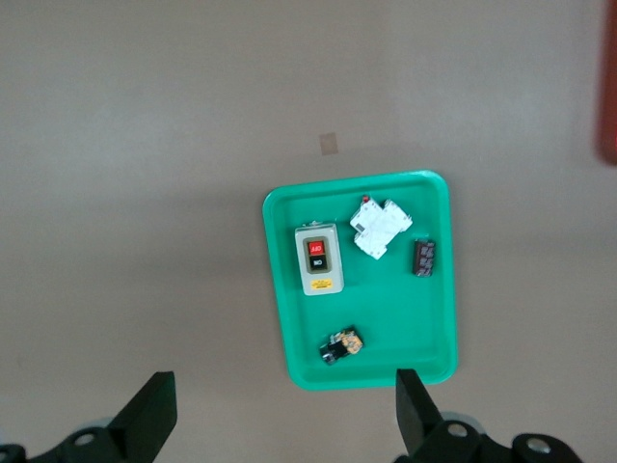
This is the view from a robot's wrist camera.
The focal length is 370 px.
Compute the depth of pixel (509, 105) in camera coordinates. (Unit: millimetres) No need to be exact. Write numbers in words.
five hundred one millimetres

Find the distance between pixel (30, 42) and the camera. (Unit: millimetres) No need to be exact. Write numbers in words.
five hundred forty-four millimetres

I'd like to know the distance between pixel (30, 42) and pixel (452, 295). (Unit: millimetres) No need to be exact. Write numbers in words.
seven hundred twenty millimetres

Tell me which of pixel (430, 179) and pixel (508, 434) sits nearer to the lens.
pixel (430, 179)

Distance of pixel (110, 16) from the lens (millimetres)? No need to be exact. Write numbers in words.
five hundred twenty-four millimetres

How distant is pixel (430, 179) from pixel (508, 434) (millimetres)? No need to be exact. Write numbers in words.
four hundred fifty-three millimetres

